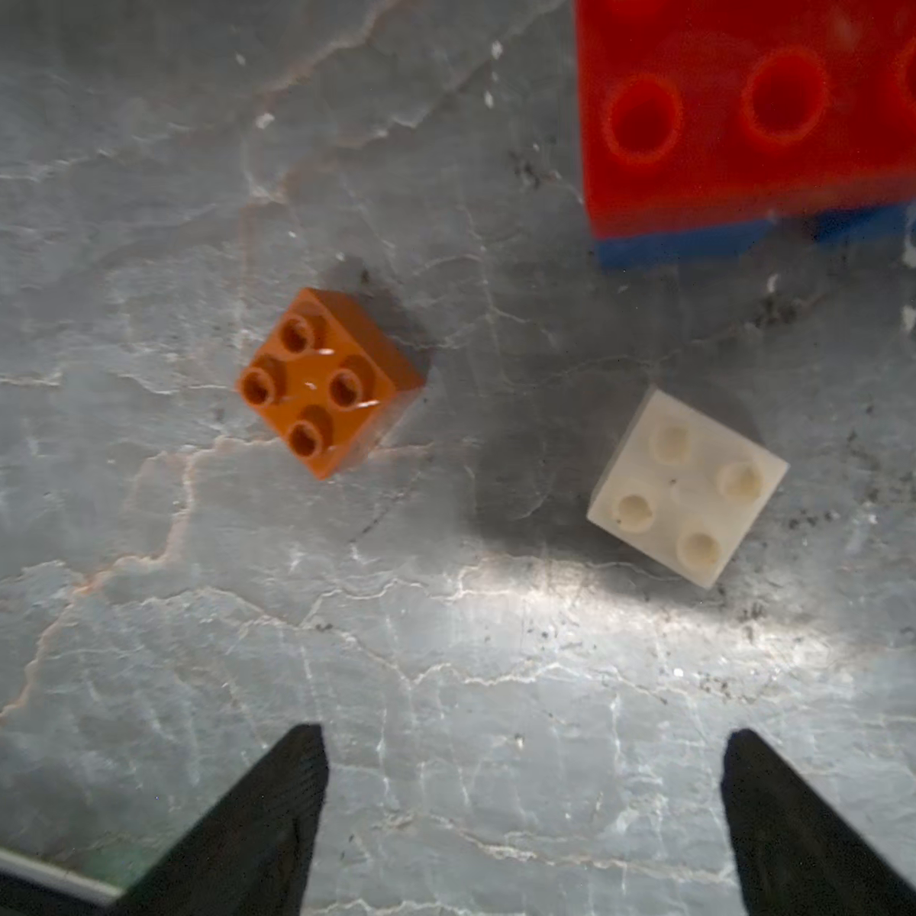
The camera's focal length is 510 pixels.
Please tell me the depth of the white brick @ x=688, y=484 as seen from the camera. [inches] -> 4.2
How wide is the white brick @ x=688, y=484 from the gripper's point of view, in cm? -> 3.2
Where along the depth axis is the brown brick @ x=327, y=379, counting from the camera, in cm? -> 11.8
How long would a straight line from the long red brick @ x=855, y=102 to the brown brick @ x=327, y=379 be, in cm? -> 10.5
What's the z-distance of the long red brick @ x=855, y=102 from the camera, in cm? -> 6.0
